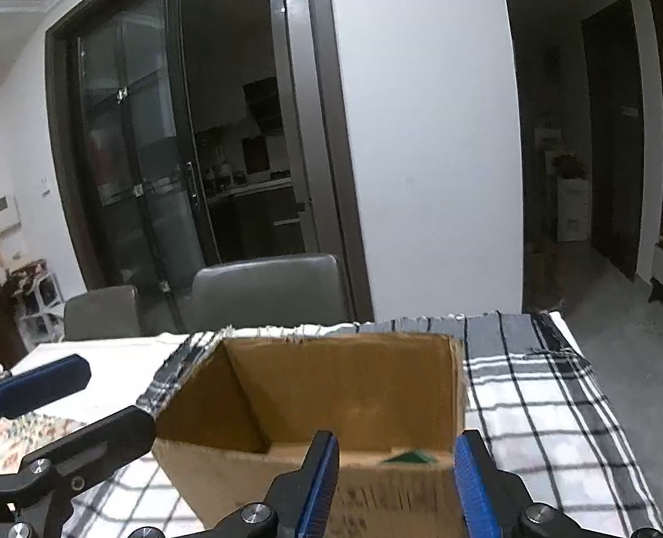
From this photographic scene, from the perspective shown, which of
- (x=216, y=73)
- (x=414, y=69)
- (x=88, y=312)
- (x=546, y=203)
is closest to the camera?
(x=88, y=312)

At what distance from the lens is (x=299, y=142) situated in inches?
63.18

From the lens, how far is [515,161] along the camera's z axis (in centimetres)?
119.0

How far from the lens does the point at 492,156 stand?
1207mm

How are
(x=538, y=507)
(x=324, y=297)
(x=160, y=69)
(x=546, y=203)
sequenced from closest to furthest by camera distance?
(x=538, y=507) → (x=324, y=297) → (x=160, y=69) → (x=546, y=203)

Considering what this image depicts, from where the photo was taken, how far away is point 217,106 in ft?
11.523

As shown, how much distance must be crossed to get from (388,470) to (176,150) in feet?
5.610

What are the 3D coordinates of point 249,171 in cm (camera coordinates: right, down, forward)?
(-85.8, -102.0, 386.3)

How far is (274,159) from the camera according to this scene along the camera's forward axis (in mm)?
3753

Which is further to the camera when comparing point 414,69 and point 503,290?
point 503,290

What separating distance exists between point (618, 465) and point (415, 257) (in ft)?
3.807

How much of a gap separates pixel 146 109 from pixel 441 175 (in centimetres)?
134.2

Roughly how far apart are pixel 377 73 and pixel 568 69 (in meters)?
2.573

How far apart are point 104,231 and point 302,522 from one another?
2.186 m

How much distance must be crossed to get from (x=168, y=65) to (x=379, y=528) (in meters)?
1.802

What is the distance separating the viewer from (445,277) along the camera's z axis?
4.597 ft

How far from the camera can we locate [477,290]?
54.66 inches

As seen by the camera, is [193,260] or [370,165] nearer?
[370,165]

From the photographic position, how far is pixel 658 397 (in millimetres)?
1093

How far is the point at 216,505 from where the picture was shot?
25.4cm

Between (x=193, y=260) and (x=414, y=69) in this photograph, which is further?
(x=193, y=260)

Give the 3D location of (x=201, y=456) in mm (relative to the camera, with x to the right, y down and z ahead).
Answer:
(-92, 120, 227)

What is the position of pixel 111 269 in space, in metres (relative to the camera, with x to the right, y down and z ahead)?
(-1.244, -0.053, 1.921)
